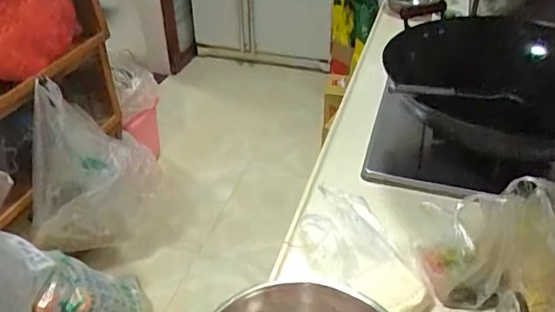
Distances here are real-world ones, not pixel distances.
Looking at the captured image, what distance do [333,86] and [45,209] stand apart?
1.449 m

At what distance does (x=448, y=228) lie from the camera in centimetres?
69.9

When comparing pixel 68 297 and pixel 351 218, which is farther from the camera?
pixel 68 297

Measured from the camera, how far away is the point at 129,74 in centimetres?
205.6

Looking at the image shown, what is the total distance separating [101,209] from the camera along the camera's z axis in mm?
1536

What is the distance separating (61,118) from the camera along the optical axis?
1.429 meters

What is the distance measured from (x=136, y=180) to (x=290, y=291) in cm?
102.4

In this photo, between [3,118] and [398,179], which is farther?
[3,118]

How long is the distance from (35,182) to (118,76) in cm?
73.9

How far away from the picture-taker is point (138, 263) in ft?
5.792

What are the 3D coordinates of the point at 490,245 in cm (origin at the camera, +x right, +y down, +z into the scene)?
(28.6, 12.0, 65.2)

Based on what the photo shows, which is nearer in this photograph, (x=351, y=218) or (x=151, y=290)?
(x=351, y=218)

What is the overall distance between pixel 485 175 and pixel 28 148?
4.087ft

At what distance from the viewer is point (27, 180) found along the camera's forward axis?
1.462m

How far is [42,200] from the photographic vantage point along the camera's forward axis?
4.815ft

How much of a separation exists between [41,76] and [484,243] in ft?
4.117

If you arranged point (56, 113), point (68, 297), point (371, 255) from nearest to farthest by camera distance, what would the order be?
1. point (371, 255)
2. point (68, 297)
3. point (56, 113)

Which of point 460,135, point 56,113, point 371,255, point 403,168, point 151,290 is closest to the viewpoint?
point 371,255

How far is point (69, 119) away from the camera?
1.484m

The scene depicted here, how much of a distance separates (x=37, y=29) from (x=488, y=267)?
129.6 centimetres

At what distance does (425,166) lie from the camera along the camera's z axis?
3.239 ft

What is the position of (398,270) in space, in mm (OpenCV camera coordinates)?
(173, 164, 698)

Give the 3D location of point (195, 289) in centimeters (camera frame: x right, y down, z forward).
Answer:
(-29.6, 47.8, 174.8)
